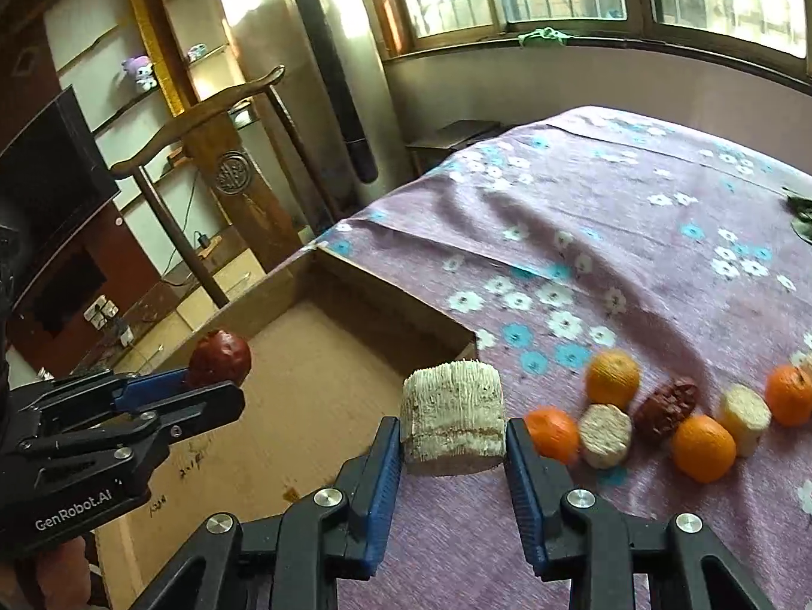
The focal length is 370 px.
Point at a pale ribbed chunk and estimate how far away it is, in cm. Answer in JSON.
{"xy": [453, 425], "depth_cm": 10.4}
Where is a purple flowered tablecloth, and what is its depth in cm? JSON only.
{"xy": [635, 219], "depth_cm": 31.4}
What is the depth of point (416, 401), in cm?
11.1
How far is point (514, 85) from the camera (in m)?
1.26
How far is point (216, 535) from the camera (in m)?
0.06
